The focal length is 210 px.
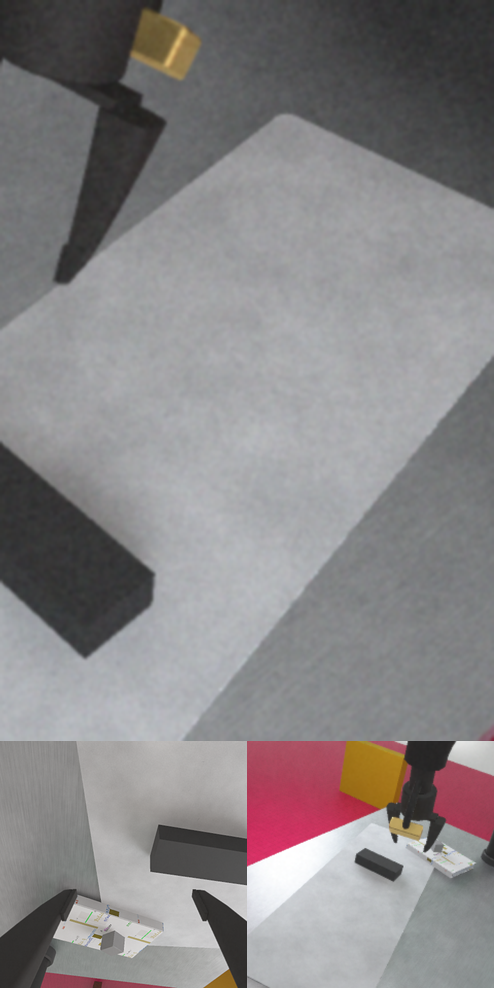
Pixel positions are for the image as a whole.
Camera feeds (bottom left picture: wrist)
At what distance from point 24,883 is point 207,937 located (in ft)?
1.066

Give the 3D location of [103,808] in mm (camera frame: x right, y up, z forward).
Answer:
(-21, 59, 220)

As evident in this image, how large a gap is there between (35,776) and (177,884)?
0.698ft

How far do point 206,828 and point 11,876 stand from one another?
27.1cm

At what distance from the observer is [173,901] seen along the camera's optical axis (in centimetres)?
31.5

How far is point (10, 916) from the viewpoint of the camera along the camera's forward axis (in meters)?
0.382

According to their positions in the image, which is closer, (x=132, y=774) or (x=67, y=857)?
(x=132, y=774)

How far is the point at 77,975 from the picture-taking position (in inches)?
21.91

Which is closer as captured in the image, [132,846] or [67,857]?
[132,846]

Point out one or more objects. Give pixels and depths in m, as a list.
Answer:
- cube [113,943]: 0.334 m
- block [206,855]: 0.216 m
- book [105,921]: 0.335 m

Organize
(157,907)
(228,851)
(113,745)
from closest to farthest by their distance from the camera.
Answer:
(113,745), (228,851), (157,907)

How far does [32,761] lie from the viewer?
7.81 inches

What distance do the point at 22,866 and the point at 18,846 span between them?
0.112 feet

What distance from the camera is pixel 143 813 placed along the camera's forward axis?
0.723 ft

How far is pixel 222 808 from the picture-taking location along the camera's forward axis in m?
0.208

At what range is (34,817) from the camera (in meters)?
0.239

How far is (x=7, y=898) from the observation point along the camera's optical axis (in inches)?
13.68

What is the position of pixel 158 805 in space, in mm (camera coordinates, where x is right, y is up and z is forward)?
(36, 60, 212)
